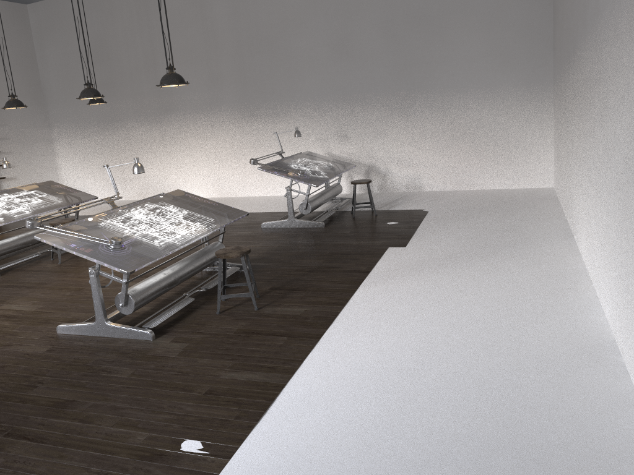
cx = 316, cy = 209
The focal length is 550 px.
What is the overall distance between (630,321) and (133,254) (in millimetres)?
3546

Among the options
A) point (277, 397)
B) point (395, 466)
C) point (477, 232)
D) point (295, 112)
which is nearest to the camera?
point (395, 466)

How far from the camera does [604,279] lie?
13.5 ft

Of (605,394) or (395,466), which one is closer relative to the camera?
(395,466)

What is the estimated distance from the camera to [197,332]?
447cm

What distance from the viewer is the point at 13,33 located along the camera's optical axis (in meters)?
11.5

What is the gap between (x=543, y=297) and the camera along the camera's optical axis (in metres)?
4.55

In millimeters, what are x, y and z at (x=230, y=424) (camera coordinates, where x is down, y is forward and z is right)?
(1230, 3124, -492)

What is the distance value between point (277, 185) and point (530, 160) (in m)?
4.63

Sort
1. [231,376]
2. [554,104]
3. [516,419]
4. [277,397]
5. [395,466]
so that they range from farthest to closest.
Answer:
[554,104], [231,376], [277,397], [516,419], [395,466]

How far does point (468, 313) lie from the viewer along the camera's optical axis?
14.3 feet

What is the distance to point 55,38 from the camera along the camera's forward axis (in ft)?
38.5

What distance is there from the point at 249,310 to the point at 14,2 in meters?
10.2

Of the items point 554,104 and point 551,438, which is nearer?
point 551,438

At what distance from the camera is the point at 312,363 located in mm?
3769

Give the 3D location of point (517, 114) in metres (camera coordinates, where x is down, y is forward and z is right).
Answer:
(-1.57, 9.05, 3.30)

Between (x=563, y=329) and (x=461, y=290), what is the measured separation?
105cm

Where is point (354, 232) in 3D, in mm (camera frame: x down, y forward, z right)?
(312, 7308, 499)

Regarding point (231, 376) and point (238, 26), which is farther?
point (238, 26)

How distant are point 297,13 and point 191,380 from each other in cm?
780

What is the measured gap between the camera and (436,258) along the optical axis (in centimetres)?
586

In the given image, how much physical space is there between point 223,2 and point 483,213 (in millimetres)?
6265

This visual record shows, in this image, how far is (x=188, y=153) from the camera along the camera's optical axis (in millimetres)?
11264
